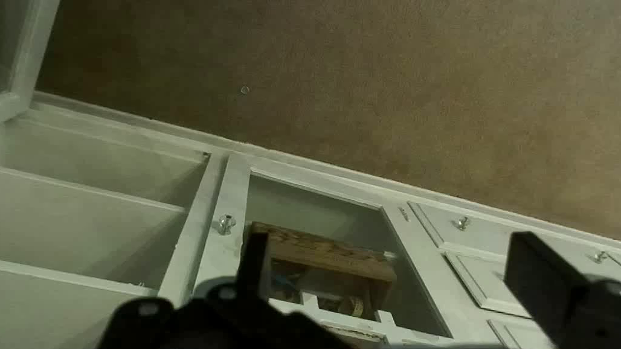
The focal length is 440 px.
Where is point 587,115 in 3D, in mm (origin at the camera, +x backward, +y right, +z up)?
(-1339, 828, 176)

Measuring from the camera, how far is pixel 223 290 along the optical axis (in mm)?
114

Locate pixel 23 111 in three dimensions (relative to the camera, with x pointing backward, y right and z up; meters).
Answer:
(-1.053, -0.679, 0.149)

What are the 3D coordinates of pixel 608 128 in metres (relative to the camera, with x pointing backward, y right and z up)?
(-1.361, 0.906, 0.140)

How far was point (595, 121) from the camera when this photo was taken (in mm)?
1348

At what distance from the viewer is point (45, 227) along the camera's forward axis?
863 mm

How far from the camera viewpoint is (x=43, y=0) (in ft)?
3.169

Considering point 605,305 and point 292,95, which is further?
point 292,95

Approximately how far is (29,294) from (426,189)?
1.085 meters

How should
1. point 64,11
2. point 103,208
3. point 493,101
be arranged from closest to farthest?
point 103,208 → point 64,11 → point 493,101

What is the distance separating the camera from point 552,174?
141.6cm

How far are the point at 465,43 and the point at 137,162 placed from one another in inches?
36.31

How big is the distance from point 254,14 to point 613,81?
1.043 meters

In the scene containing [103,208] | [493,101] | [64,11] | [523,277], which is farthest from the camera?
[493,101]

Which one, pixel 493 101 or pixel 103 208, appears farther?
pixel 493 101

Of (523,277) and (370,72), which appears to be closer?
(523,277)

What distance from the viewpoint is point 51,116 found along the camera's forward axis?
3.579 ft

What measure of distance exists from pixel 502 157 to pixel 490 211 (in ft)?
0.584

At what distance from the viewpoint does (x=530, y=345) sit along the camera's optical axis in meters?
0.791

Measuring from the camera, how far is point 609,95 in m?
1.317

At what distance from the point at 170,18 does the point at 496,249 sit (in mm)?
1023

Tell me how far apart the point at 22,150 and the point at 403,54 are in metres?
0.990

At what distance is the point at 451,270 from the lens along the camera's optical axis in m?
0.981
